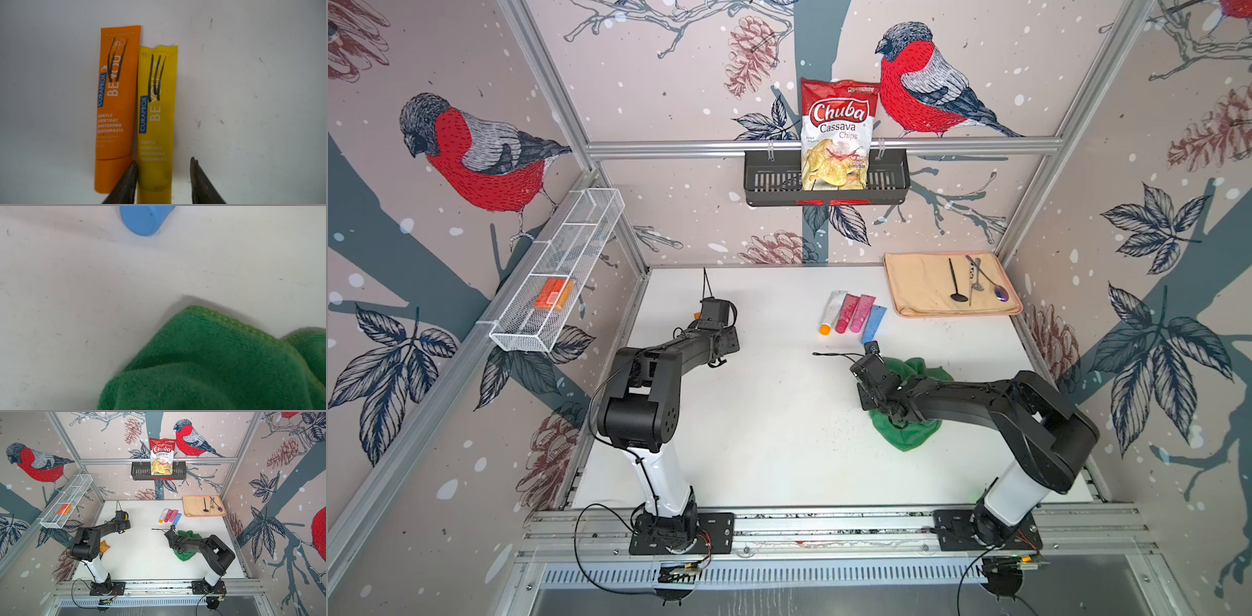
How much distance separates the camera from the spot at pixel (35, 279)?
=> Somewhere near 108 mm.
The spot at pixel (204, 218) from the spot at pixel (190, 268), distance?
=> Somewhere around 41 mm.
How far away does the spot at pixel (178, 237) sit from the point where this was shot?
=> The spot at pixel (178, 237) sits about 148 mm away.
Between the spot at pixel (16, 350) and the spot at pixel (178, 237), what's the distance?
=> Estimated: 117 mm.
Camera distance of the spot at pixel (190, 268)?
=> I'd estimate 144 mm.
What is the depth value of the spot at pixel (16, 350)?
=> Roughly 96 mm from the viewpoint.
